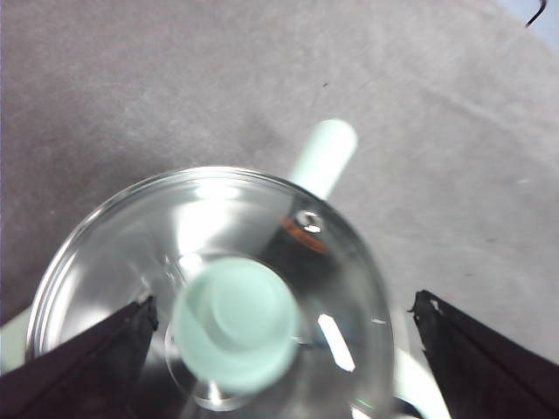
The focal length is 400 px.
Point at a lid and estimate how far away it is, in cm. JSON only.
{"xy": [208, 236], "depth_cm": 20.3}
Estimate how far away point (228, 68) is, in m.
0.422
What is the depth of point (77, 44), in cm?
38.7
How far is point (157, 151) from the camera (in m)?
0.360
